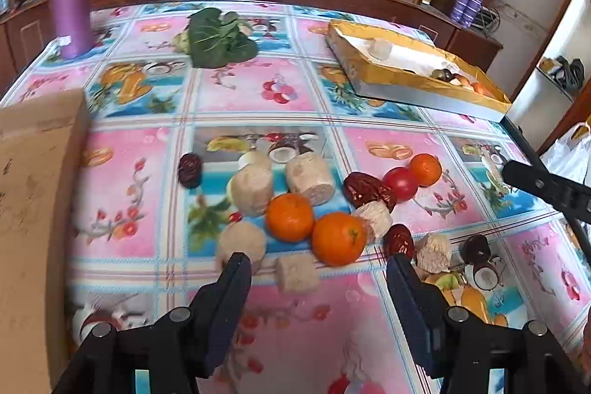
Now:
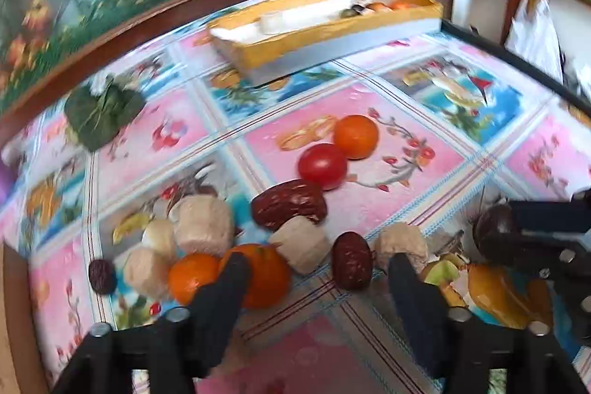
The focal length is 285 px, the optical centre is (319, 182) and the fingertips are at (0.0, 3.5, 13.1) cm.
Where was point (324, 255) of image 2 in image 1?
[388, 234]
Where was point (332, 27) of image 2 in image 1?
[431, 83]
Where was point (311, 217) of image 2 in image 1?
[387, 206]
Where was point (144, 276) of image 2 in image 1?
[257, 190]
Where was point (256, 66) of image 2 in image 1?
[369, 81]
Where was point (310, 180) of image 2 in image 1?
[393, 188]
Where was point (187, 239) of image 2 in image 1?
[314, 184]
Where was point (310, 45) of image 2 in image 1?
[411, 87]
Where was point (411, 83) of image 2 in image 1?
[466, 152]
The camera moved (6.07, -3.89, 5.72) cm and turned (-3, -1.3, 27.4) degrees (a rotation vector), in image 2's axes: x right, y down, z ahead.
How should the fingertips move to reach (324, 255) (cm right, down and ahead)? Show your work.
In image 1: (388, 234)
Lens distortion: small
Corrected for the turn = (388, 234) rotated by (3, 1.3, -27.4) degrees = (407, 181)
Shift in x = 407 - 324 = 83 px
Pixels from centre = 407 - 319 = 88 px
Depth = (focal length * move right - pixels from centre * move ahead) / shift = (285 * 6.07 - 88 * 5.72) / 83 = (1729.95 - 503.36) / 83 = 1226.59 / 83 = 14.8 cm
Right of the camera = (x - centre x) * depth / focal length = (324 - 319) * 14.8 / 285 = 0.3 cm
Down from the camera = (y - centre y) * depth / focal length = (255 - 182) * 14.8 / 285 = 3.8 cm
From the fingertips = (right, down, depth) - fingertips = (0.3, 3.8, 14.8) - (0.0, 3.5, 13.1) = (0.3, 0.3, 1.7) cm
Would the fingertips close on that exact spot? no
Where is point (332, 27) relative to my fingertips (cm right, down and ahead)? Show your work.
In image 1: (431, 83)
Lens distortion: too large to triangulate
Depth by eye ≈ 25.9 cm
Right of the camera ≈ 1.4 cm
Down from the camera ≈ -15.8 cm
From the fingertips = (right, down, depth) - fingertips = (1.4, -15.8, 25.9) - (0.0, 3.5, 13.1) = (1.4, -19.3, 12.8) cm
Would the fingertips close on that exact spot? no
